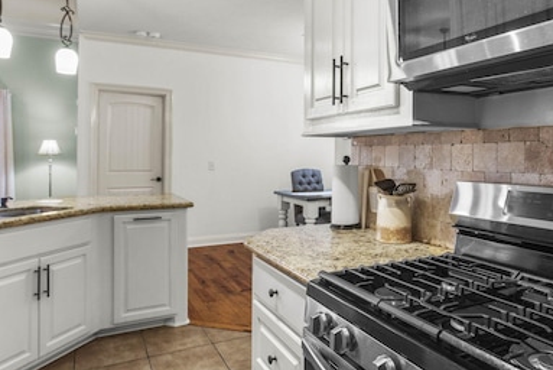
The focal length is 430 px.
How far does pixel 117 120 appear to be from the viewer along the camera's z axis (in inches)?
211

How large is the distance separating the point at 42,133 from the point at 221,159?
7.40 ft

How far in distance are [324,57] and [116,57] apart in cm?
416

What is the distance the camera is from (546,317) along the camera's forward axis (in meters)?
0.86

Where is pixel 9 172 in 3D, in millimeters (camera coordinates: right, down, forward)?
(-3200, -167, 5494)

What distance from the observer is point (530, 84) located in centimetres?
121

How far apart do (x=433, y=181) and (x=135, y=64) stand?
15.0 feet

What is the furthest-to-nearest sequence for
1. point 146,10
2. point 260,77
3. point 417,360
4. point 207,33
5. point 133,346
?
point 260,77
point 207,33
point 146,10
point 133,346
point 417,360

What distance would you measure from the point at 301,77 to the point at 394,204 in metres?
4.77

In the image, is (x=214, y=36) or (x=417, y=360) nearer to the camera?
(x=417, y=360)

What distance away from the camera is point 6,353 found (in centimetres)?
240

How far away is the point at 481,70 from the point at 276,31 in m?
4.15

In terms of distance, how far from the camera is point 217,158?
19.1 ft

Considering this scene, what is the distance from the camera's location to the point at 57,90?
18.8 ft

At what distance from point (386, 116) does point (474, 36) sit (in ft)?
1.52

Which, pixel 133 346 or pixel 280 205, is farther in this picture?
pixel 280 205

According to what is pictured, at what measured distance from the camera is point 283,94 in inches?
242

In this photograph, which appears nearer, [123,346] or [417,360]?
[417,360]

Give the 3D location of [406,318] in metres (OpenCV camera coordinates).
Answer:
(0.27, 0.27, 0.89)

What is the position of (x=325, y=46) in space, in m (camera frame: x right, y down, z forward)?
(0.21, -0.58, 1.75)

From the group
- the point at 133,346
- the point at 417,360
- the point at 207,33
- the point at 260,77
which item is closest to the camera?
the point at 417,360

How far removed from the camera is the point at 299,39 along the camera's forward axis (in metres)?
5.20

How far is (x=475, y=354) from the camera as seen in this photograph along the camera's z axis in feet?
2.36
